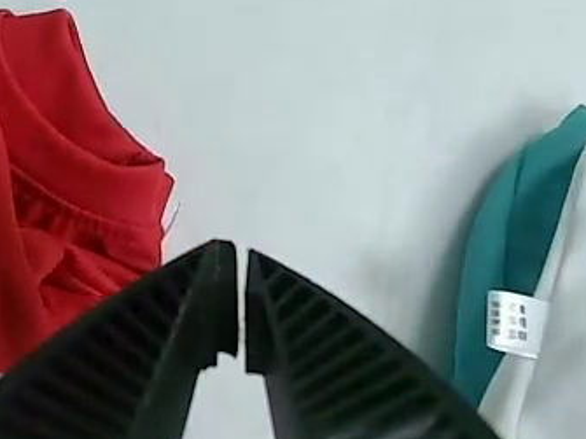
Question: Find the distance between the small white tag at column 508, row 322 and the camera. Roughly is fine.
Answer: About 191 millimeters.

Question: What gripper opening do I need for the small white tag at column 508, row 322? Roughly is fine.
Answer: About 14 millimeters.

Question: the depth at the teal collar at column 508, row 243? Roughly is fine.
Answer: About 230 millimeters.

